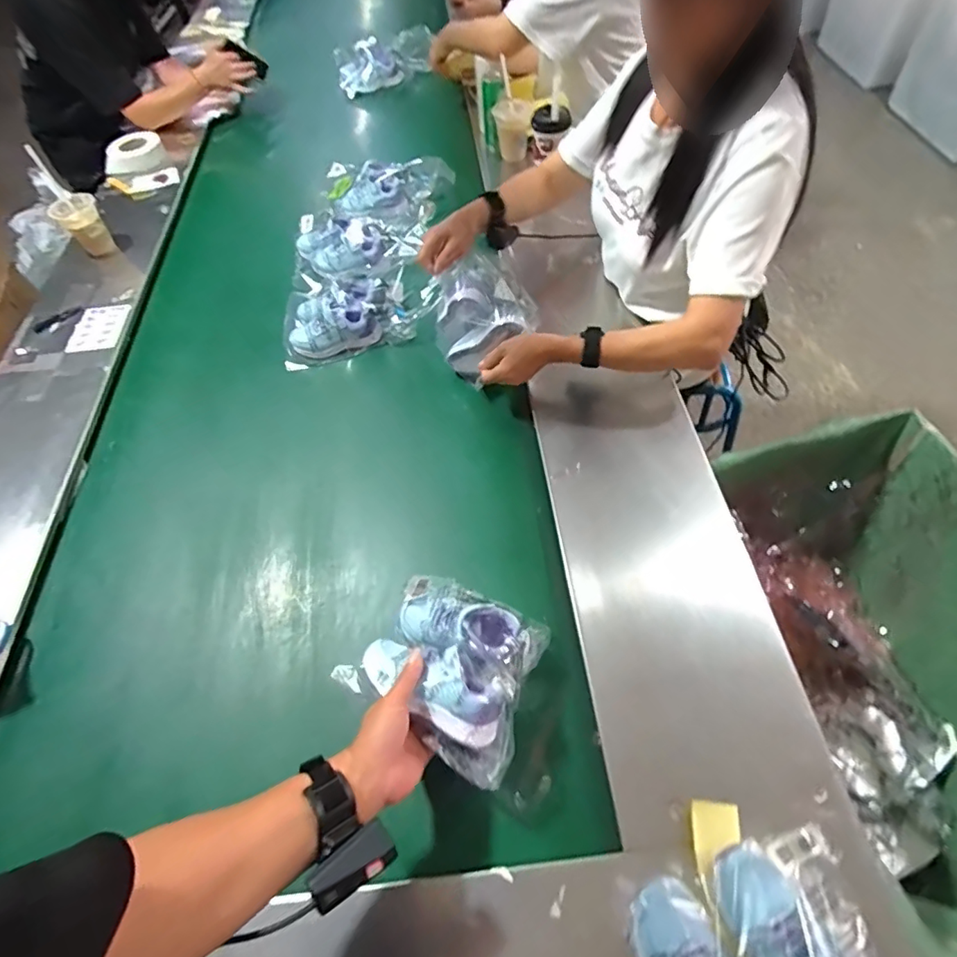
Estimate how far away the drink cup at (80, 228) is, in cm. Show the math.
Edge pixels: (59, 198), (115, 252)
Actual size ≈ 17.7 cm
Size in the image = √((115 - 59)² + (252 - 198)²) = 78 px
Focal length ≈ 520 px
Depth = focal length × actual size / size in the image = 520 × 17.7 / 78 = 118.0 cm
